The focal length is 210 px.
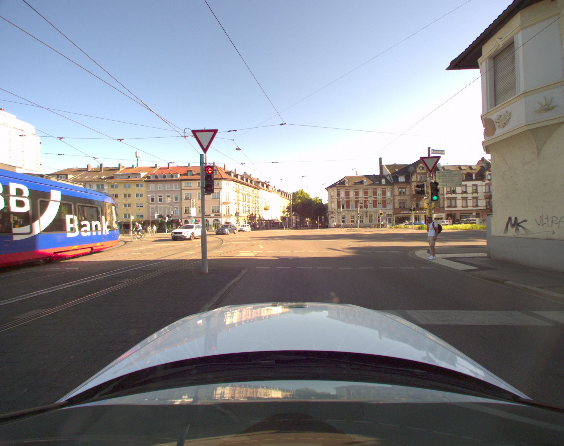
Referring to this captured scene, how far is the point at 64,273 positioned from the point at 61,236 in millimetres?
3187

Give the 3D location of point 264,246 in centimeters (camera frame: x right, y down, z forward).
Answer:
(-133, 151, 1315)

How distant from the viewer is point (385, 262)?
7.79 m

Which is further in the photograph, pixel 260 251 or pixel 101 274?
pixel 260 251

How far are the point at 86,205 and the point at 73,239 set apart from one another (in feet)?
5.63

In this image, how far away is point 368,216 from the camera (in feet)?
186

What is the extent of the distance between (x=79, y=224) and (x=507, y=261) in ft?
55.3

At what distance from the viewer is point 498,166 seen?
23.9ft

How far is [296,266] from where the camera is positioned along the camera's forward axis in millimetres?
7246

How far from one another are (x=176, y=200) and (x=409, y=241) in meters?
59.2

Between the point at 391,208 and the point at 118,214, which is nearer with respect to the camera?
the point at 118,214

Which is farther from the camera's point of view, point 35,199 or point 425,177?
point 425,177

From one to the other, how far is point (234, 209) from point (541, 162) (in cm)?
5889

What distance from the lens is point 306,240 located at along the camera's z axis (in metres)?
16.9

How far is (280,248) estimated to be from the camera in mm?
12008

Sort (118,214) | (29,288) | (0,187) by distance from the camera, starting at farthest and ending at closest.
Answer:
(118,214) → (0,187) → (29,288)

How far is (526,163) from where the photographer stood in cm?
644

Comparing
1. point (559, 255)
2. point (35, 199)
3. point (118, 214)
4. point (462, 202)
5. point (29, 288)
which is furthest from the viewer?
point (462, 202)

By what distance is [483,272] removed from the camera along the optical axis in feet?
20.0

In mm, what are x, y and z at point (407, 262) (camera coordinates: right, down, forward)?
(4518, 1502, 7864)

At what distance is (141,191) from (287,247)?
6196 centimetres

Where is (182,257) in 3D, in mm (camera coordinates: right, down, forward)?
(-4544, 1564, 9293)

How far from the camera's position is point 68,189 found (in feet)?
29.4
